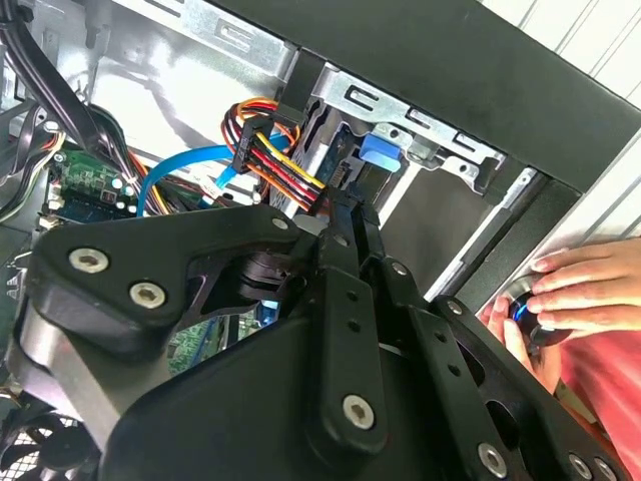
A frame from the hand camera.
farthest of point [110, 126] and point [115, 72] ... point [115, 72]
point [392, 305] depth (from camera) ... 10.8 centimetres
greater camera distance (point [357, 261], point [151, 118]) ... point [151, 118]
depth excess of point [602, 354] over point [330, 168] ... 39.8 centimetres
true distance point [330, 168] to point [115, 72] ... 20.2 centimetres
